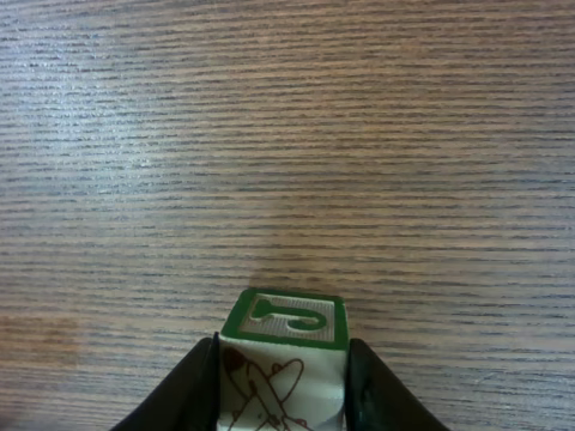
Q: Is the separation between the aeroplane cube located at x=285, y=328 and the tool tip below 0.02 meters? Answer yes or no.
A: yes
